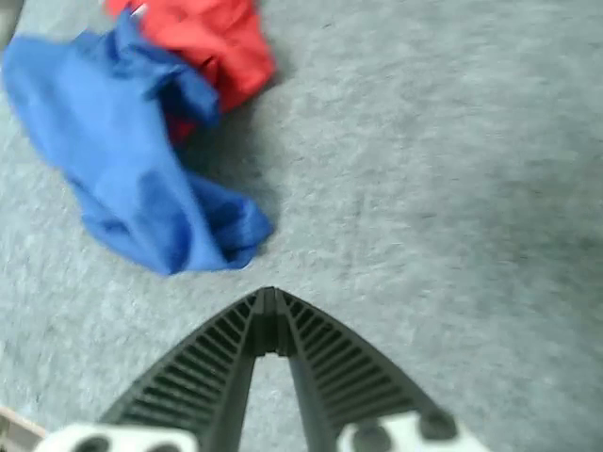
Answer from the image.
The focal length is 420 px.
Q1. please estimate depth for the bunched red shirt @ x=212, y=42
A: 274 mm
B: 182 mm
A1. A

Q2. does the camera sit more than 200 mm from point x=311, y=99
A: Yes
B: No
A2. A

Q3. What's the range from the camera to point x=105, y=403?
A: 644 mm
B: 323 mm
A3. B

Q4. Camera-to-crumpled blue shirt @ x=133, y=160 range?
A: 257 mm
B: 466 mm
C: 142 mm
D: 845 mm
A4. A

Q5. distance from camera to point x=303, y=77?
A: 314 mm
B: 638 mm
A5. A

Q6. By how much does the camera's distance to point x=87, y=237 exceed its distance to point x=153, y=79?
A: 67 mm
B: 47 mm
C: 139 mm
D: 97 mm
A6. D

